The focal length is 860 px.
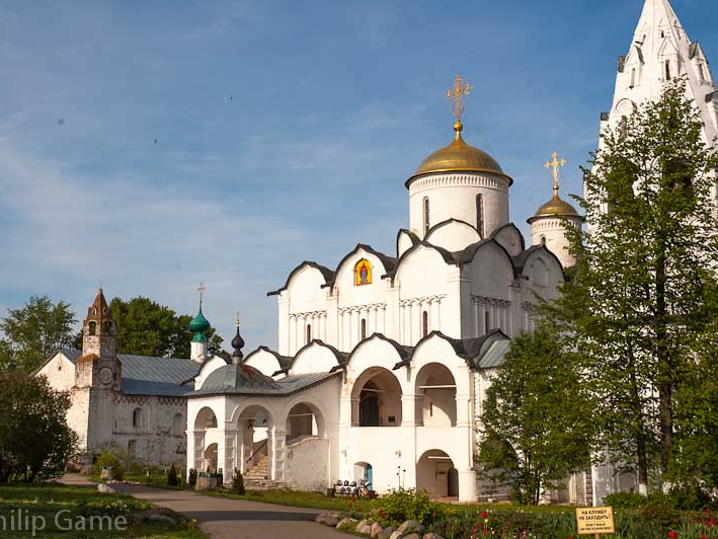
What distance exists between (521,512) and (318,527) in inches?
142

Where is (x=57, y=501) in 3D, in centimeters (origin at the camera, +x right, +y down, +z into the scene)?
(-618, 474, 1748)

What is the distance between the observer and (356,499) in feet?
85.1

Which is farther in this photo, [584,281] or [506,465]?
[506,465]

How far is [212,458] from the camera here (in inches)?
1330

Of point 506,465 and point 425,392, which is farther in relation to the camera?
point 425,392

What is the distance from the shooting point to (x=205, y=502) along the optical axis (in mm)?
20958

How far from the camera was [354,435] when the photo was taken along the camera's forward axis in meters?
30.6

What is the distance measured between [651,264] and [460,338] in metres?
13.1

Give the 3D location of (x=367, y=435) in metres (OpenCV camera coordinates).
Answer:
(0.28, 5.83, 30.23)

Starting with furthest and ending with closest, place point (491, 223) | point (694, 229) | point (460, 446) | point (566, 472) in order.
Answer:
point (491, 223), point (460, 446), point (566, 472), point (694, 229)

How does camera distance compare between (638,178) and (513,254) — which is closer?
(638,178)

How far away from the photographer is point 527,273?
33.1 meters

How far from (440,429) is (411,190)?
11.2 m

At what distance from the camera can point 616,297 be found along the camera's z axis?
56.6 ft

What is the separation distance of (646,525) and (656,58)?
59.6 ft

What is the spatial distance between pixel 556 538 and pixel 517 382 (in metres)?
10.3

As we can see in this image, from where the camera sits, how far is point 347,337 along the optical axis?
3378 centimetres

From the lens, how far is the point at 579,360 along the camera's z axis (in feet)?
57.4

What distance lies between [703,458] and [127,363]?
3190 cm

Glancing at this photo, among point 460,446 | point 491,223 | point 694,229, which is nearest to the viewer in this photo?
point 694,229

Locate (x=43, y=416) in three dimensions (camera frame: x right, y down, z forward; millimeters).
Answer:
(-9009, 4202, 24328)

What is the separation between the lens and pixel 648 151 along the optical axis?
1791 centimetres
